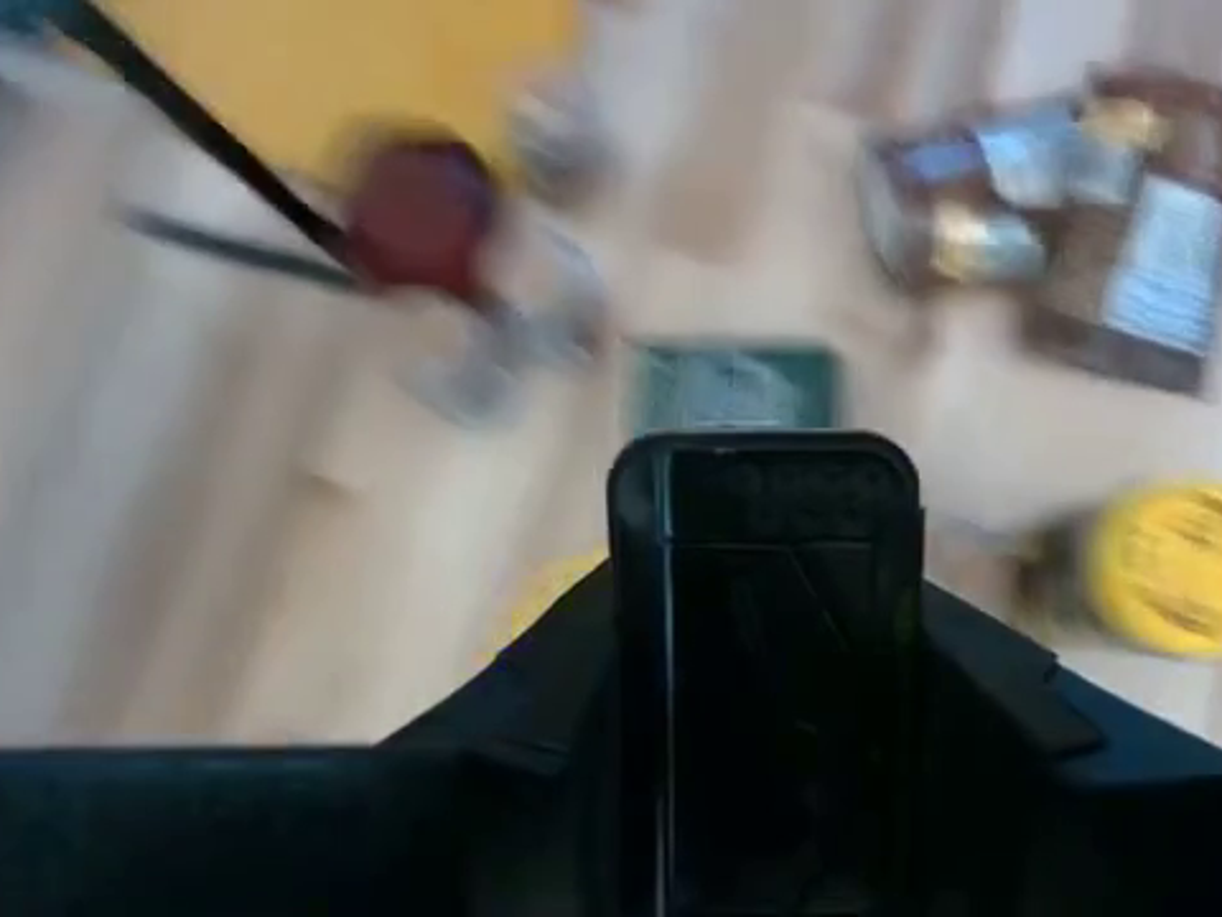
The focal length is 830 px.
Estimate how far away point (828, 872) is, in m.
0.083
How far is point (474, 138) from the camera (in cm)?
36.5
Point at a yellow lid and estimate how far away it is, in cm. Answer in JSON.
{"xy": [1182, 556], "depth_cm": 21.3}
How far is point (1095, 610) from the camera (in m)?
0.222
